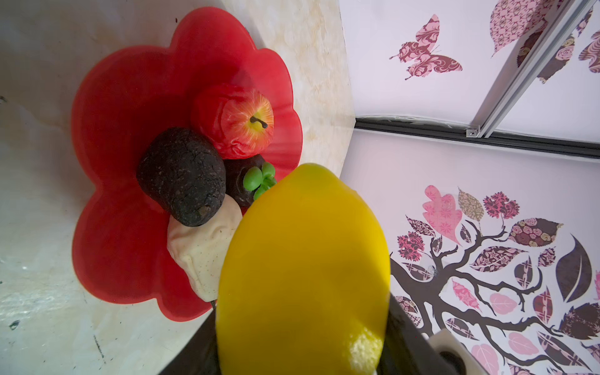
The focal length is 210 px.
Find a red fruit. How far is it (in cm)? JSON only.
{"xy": [232, 111], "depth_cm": 17.2}
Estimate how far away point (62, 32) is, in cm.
12.2
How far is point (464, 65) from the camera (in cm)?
55.3
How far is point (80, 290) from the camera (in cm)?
15.4
